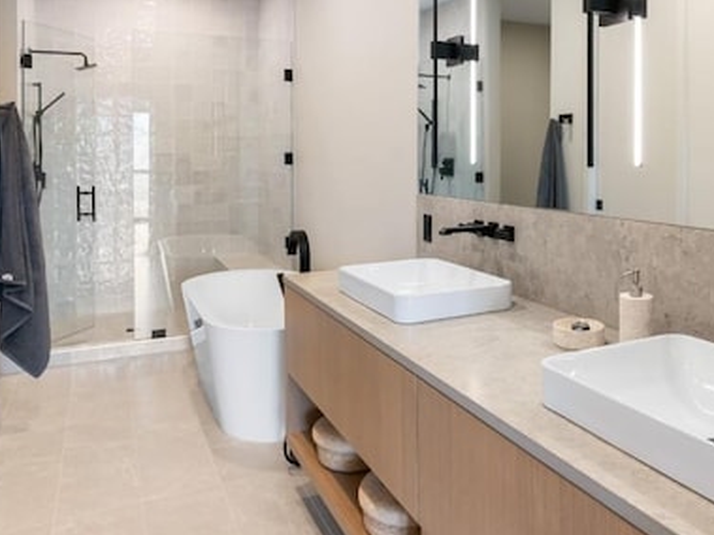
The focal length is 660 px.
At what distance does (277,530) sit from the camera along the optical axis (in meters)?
2.47

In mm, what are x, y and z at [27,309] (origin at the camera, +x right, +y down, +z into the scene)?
(-1494, 182, 3316)

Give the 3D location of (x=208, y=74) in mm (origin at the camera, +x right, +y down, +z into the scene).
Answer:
(-1050, -1396, 4836)

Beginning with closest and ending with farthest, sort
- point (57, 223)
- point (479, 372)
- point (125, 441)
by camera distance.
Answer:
point (479, 372)
point (125, 441)
point (57, 223)

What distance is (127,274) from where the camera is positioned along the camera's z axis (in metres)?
4.82

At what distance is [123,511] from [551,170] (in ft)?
6.55

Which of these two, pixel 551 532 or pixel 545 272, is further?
pixel 545 272

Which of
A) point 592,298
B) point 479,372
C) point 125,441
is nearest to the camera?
point 479,372

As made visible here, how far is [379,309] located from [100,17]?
412 centimetres

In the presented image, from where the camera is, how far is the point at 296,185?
4564 mm

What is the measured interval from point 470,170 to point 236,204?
282 cm

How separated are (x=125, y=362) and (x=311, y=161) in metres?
1.76

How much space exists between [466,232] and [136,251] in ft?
10.2

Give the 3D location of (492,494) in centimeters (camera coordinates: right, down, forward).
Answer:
(25, 41, 120)

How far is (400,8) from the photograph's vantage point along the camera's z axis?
2.85 meters

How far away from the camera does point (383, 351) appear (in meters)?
1.70

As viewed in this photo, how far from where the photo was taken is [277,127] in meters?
4.75

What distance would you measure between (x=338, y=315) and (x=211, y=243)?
308 centimetres

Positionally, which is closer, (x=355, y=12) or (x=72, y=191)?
(x=355, y=12)

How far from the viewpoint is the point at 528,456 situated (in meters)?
1.09

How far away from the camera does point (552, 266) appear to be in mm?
1950

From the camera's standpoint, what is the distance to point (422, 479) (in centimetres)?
150
